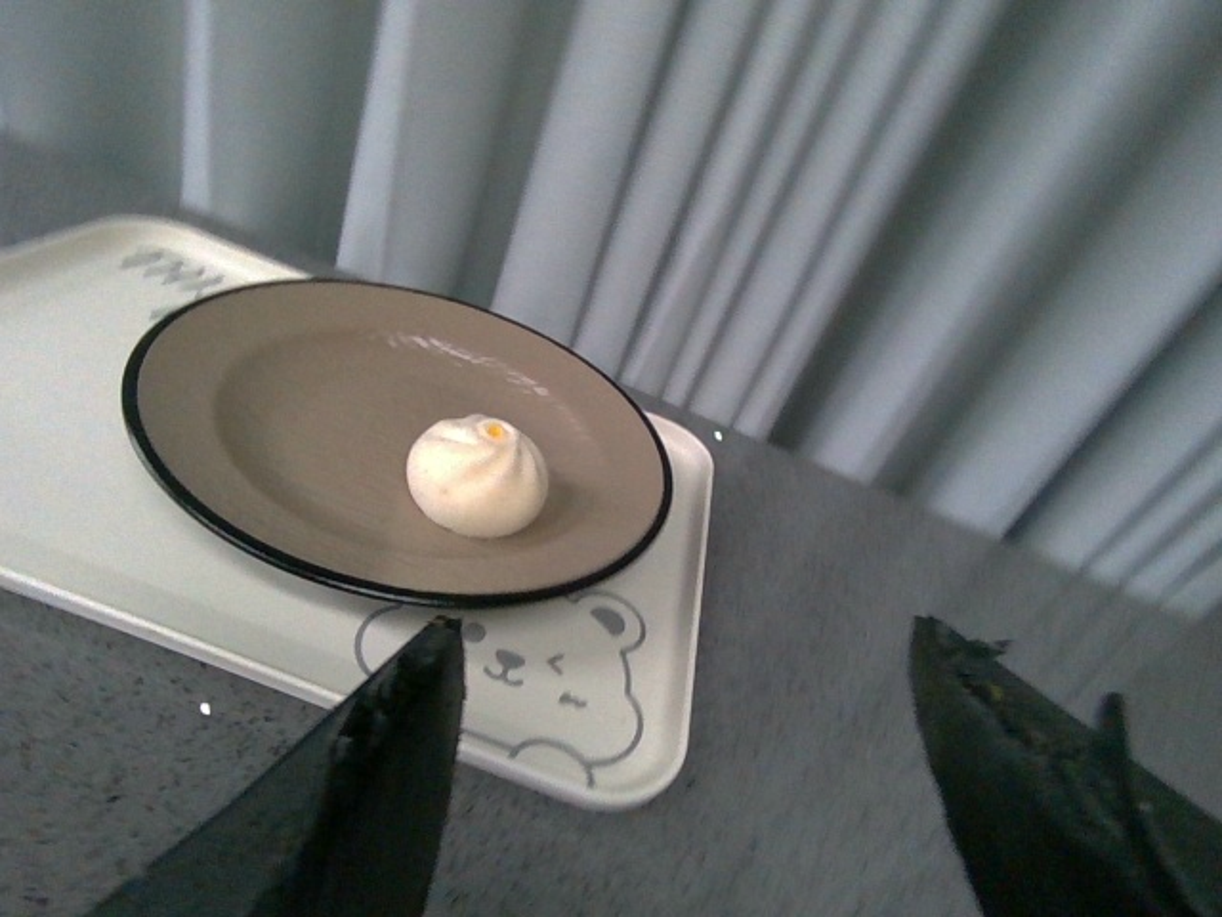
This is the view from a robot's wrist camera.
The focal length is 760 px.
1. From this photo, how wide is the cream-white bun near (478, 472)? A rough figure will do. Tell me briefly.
The true width of the cream-white bun near (478, 472) is 6 centimetres.
